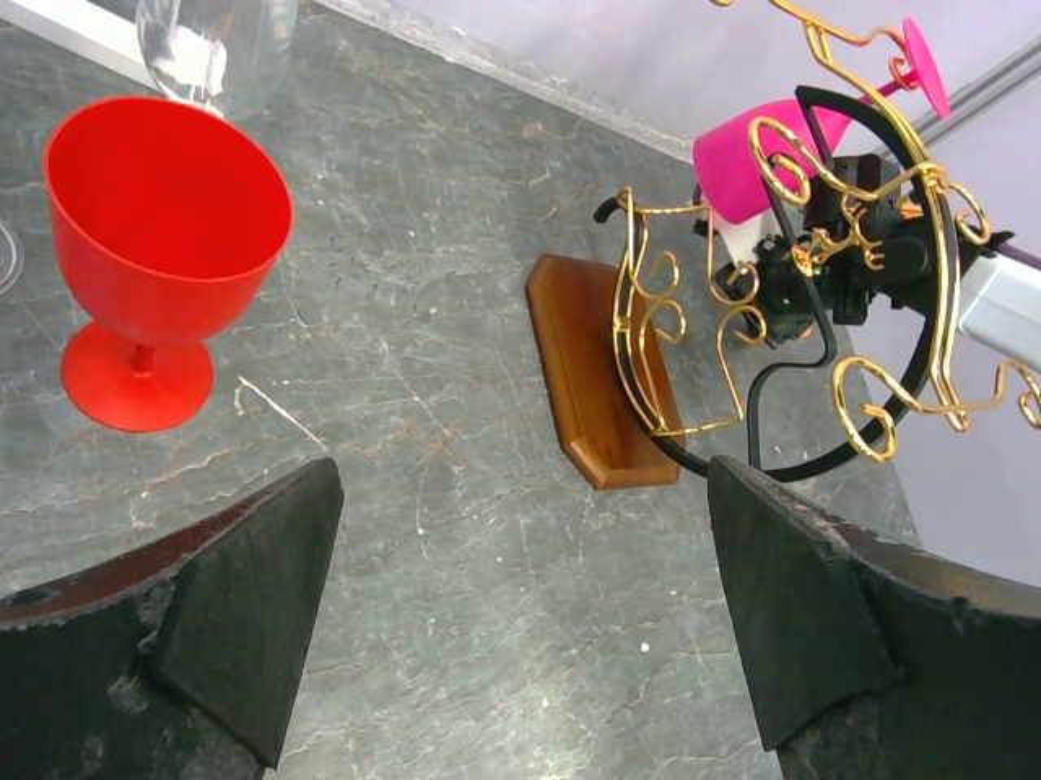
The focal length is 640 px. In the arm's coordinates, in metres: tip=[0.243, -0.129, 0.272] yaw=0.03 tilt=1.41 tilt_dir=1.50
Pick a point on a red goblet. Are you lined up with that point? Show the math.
Red goblet: pixel (171, 210)
Going straight down, the gripper lands at: (266, 619)
Offset right in the picture: about -0.096 m
Offset up in the picture: about 0.159 m
Picture right, in the arm's axes = (cos(yaw), sin(yaw)) = (cos(0.03), sin(0.03)) = (1.000, 0.030)
Picture up, in the arm's axes = (-sin(yaw), cos(yaw)) = (-0.030, 1.000)
Move = offset right * picture right + offset up * picture up = -0.096 * (1.000, 0.030) + 0.159 * (-0.030, 1.000) = (-0.101, 0.156) m
Goal = tip + move = (0.243, -0.129) + (-0.101, 0.156) = (0.142, 0.027) m
Length of the move = sqrt((-0.101)^2 + 0.156^2) = 0.186 m
Lined up (within 0.02 m)? 0.186 >= 0.02, so no
